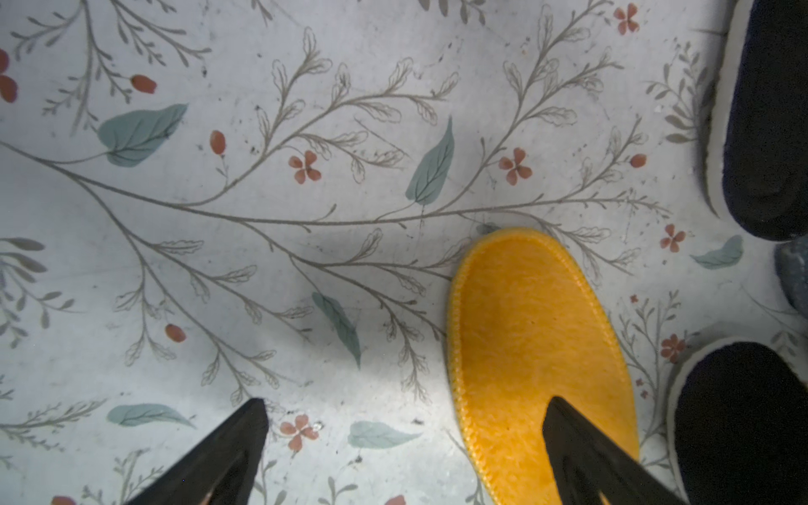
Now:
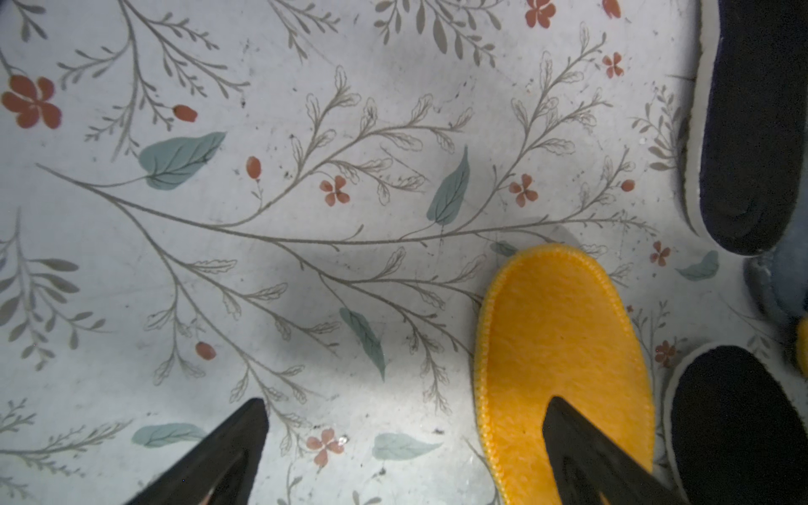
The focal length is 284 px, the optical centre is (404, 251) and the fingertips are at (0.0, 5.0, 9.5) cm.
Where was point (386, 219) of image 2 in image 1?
[361, 198]
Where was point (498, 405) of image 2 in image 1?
[478, 404]
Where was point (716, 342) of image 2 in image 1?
[733, 338]
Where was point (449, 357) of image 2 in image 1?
[429, 346]
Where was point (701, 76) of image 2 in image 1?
[735, 29]
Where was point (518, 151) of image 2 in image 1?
[510, 122]
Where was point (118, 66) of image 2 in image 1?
[71, 33]
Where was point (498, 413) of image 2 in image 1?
[479, 413]
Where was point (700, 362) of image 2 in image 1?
[713, 359]
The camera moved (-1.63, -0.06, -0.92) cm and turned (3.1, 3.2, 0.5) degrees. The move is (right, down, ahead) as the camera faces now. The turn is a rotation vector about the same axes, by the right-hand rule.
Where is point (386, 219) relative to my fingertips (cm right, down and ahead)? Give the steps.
In image 1: (361, 198)
Lens distortion: small
Corrected for the turn = (361, 198) rotated by (-3.1, -3.2, -0.5) degrees = (345, 214)
Disparity in x = 345 − 386 = -41 px
Pixels from centre = 345 − 404 = -59 px
Depth = (focal length × move right − pixels from centre × move ahead) ÷ disparity = (284 × (-1.63) − (-59) × (-0.92)) ÷ (-41) = (-462.92 − 54.28) ÷ (-41) = -517.2 ÷ (-41) = 12.6 cm
Right of the camera = (x − centre x) × depth ÷ focal length = (386 − 404) × 12.6 ÷ 284 = -0.8 cm
Down from the camera = (y − centre y) × depth ÷ focal length = (219 − 251) × 12.6 ÷ 284 = -1.4 cm
From the fingertips = (right, down, depth) − fingertips = (-0.8, -1.4, 12.6) − (0.0, 5.0, 9.5) = (-0.8, -6.4, 3.1) cm
Is that point where the fingertips would close? no
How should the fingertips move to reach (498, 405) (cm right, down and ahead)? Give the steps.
In image 1: (478, 404)
Lens distortion: small
Corrected for the turn = (478, 404) rotated by (-3.1, -3.2, -0.5) degrees = (465, 422)
Disparity in x = 465 − 498 = -33 px
Pixels from centre = 465 − 404 = 61 px
Depth = (focal length × move right − pixels from centre × move ahead) ÷ disparity = (284 × (-1.63) − 61 × (-0.92)) ÷ (-33) = (-462.92 − (-56.12)) ÷ (-33) = -406.8 ÷ (-33) = 12.3 cm
Right of the camera ≈ 4.1 cm
Down from the camera ≈ 6.3 cm
From the fingertips = (right, down, depth) − fingertips = (4.1, 6.3, 12.3) − (0.0, 5.0, 9.5) = (4.1, 1.3, 2.8) cm
Is that point where the fingertips would close? no
